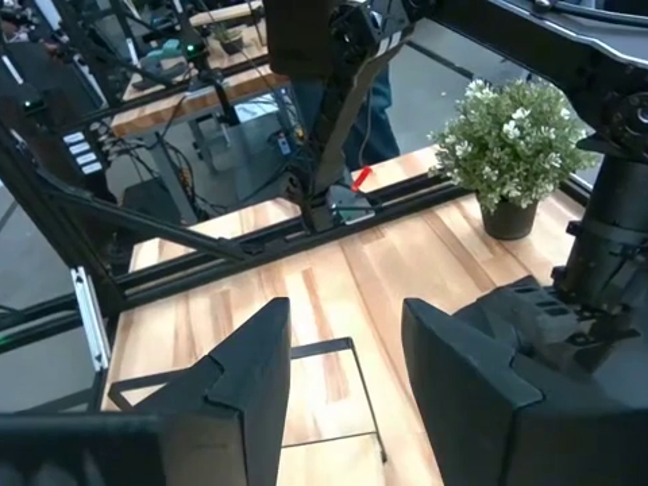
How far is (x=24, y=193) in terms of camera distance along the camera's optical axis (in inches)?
22.25

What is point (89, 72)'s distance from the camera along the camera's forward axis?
1.780 meters

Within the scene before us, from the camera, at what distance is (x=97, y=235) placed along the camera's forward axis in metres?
0.679

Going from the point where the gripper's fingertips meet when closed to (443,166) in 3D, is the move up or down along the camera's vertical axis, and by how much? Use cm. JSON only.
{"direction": "up", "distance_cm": 11.7}

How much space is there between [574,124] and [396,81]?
3265mm

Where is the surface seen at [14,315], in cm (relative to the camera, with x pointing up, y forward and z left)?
(-12.4, 73.6, 53.1)

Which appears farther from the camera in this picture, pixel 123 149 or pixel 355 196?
pixel 123 149

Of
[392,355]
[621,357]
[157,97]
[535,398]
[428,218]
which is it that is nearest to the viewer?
[535,398]

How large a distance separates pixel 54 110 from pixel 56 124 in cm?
6.0

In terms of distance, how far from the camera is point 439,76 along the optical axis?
134.90 inches

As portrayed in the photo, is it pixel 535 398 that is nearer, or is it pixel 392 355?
pixel 535 398

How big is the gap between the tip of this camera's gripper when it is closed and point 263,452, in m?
0.046

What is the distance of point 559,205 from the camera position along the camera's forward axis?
664mm

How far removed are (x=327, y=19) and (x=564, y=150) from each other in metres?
0.303

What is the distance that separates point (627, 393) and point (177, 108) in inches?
59.13

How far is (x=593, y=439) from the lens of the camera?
0.047 metres

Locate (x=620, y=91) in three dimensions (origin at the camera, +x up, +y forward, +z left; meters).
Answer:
(0.092, 0.266, -0.179)

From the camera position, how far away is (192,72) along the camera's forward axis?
1.734 m

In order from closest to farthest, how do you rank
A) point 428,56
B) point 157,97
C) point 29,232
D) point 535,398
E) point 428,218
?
point 535,398 < point 428,218 < point 157,97 < point 29,232 < point 428,56

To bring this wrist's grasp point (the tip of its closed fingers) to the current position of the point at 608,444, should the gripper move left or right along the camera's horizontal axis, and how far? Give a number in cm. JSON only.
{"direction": "right", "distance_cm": 2.1}

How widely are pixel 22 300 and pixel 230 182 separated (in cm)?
130.7

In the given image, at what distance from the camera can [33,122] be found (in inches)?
60.70

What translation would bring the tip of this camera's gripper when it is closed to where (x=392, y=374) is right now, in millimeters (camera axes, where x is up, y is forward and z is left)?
(-133, 398, -70)

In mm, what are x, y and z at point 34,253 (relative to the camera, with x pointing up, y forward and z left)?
(-63, 2710, 1822)

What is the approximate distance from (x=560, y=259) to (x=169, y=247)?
642 millimetres

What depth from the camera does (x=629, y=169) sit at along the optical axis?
28.9 centimetres

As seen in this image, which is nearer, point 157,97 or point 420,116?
point 157,97
